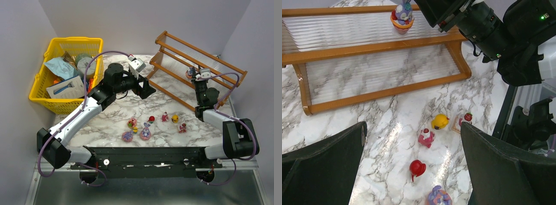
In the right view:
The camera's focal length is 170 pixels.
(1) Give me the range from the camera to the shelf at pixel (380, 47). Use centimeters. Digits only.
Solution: 36.7
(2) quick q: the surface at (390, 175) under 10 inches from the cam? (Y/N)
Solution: N
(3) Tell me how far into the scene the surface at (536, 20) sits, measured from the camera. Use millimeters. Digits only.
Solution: 245
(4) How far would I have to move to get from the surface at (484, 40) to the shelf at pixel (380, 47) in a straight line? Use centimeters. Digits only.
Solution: 21.3
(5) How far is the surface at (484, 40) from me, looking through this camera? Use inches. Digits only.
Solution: 11.6
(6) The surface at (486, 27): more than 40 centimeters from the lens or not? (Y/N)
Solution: N
